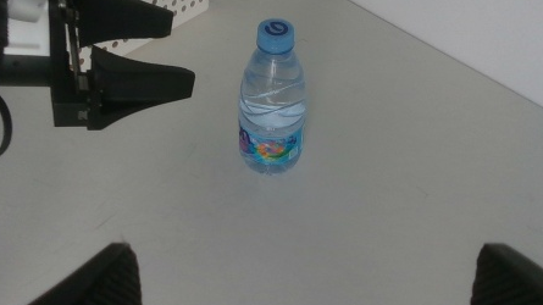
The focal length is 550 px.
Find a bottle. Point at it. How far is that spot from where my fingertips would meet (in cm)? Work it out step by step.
Where the fingertips would meet: pixel (305, 284), depth ≈ 11.9 cm
Bottle: pixel (273, 98), depth ≈ 47.0 cm
Ahead = object depth − fingertip depth = 47.0 − 11.9 = 35.1 cm
Right of the fingertips ≈ -0.5 cm
Down from the fingertips ≈ -6.4 cm
Straight-line distance = √(ahead² + right² + down²) = √(35.1² + (-0.5)² + (-6.4)²) = 35.7 cm
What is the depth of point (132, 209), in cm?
52.1
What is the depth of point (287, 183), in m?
0.56
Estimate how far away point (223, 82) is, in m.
0.66
